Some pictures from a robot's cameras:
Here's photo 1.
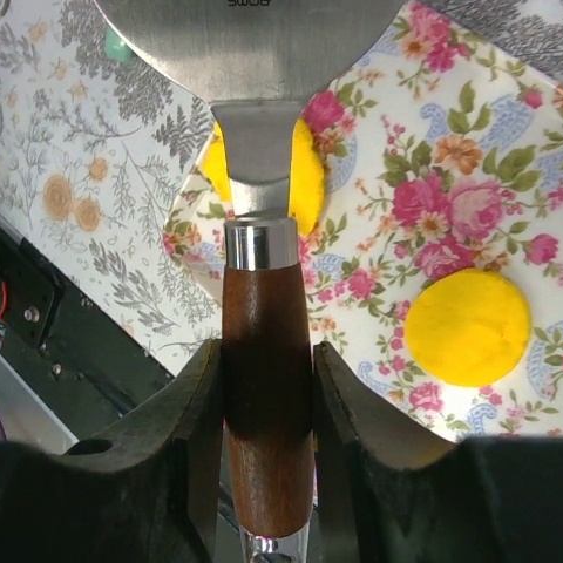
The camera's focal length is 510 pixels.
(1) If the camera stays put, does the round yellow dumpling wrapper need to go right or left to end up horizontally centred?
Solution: left
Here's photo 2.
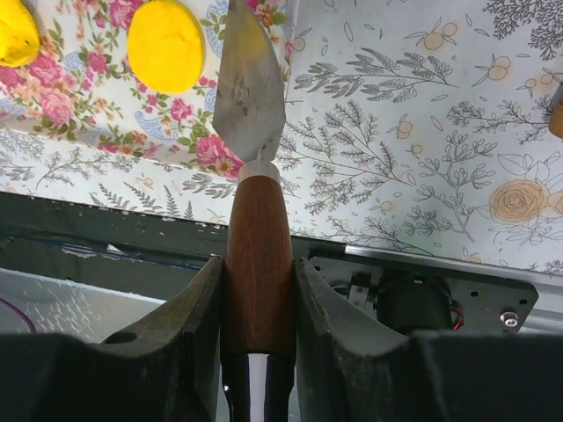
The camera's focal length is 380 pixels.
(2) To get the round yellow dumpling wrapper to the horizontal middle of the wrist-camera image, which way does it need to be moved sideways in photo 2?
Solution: right
